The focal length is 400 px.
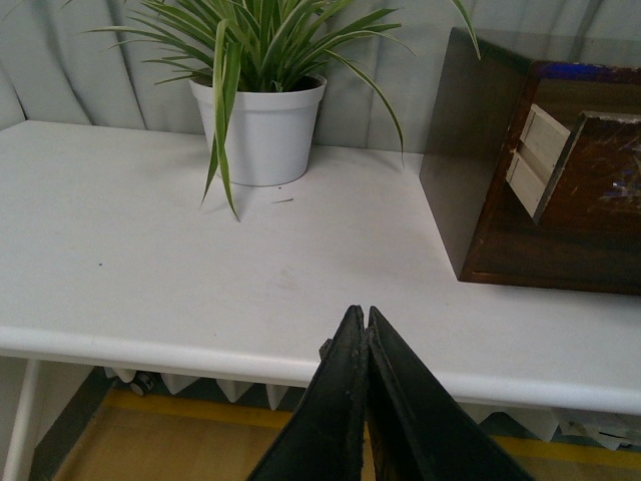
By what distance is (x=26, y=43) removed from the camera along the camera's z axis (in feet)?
2.17

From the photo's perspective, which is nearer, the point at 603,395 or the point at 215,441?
the point at 603,395

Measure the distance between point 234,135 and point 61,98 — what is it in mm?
435

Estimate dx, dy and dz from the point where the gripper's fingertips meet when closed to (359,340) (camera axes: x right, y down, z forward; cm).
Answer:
(-0.1, -0.2, -1.7)

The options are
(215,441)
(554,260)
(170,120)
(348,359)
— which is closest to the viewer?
(348,359)

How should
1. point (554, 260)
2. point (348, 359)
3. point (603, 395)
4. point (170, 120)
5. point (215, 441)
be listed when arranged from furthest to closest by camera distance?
point (215, 441)
point (170, 120)
point (554, 260)
point (603, 395)
point (348, 359)

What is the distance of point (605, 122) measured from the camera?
0.781 ft

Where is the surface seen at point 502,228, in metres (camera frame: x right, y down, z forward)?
(0.170, -0.016, 0.371)

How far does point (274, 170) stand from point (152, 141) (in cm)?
28.6

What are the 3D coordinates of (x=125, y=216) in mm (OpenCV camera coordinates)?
(-242, -36, 495)

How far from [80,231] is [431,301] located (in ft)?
1.31

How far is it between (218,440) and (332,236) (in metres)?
0.86

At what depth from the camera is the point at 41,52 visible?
668mm

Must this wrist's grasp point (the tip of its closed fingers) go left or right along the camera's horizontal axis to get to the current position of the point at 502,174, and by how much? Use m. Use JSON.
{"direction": "right", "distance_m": 0.148}

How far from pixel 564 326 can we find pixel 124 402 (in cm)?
120.1

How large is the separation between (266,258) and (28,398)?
0.64 metres

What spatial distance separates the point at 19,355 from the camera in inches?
13.53

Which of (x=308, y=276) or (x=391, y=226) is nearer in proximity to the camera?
(x=308, y=276)

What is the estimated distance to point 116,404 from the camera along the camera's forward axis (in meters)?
1.16

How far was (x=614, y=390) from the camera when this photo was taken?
30.6 cm

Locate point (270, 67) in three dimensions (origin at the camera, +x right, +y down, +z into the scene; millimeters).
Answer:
(-64, -233, 519)

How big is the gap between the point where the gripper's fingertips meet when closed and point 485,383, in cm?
25.8

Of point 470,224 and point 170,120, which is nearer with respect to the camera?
point 470,224

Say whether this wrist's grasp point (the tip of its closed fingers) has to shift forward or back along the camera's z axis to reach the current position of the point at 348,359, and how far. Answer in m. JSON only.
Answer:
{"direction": "back", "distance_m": 0.023}

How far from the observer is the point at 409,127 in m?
0.68

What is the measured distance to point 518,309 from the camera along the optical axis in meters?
0.38

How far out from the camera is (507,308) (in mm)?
382
